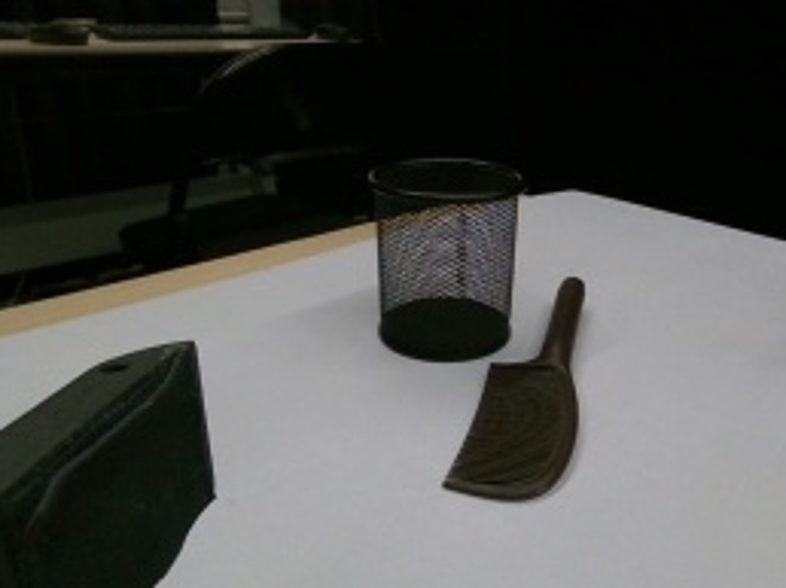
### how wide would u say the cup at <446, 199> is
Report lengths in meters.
0.076 m.

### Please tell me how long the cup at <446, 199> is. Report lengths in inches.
5.0 in.

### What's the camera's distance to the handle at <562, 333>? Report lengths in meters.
0.394 m.

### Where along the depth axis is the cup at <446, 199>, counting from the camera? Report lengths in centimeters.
33.9 cm.

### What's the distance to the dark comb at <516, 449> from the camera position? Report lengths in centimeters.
30.7 cm.

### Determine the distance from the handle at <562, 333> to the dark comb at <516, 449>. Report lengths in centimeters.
10.9 cm.

